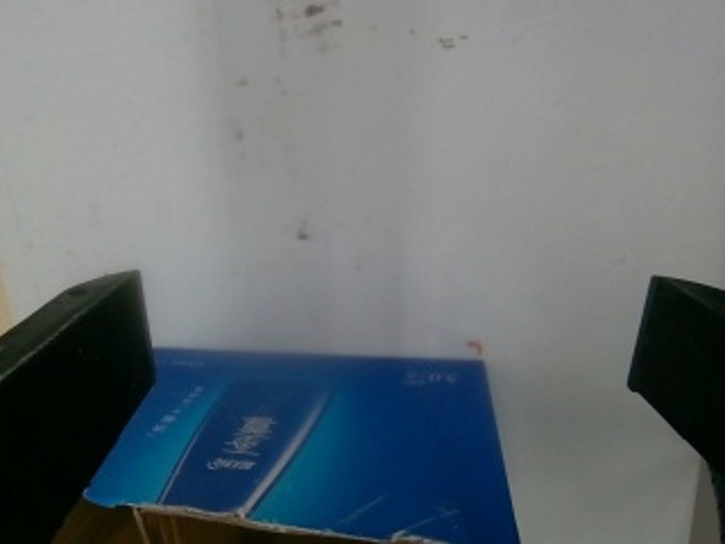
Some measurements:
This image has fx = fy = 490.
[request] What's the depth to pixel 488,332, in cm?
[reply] approximately 32.6 cm
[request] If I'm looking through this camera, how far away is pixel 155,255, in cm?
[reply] approximately 34.5 cm
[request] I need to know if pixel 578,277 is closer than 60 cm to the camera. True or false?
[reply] true
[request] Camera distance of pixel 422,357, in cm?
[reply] approximately 33.7 cm
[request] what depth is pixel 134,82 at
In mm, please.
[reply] approximately 314 mm
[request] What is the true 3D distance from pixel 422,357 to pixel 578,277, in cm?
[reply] approximately 11.1 cm
